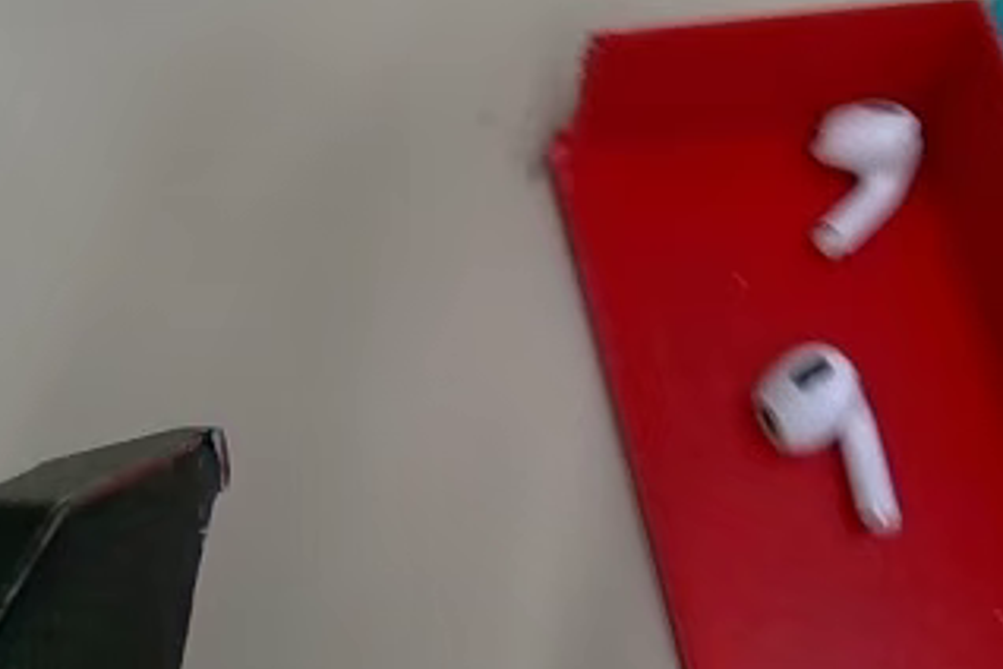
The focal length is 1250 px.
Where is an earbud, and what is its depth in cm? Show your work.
Location: (872, 140)
Endpoints: (867, 102), (867, 238)
Span in pixels = 238 - 102 = 136 px
Actual span ≈ 2.9 cm
Depth = focal length * actual span / span in pixels = 1250 * 2.9 / 136 = 26.7 cm
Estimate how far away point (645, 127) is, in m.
0.267
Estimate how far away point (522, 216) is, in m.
0.265
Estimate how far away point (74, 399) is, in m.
0.233
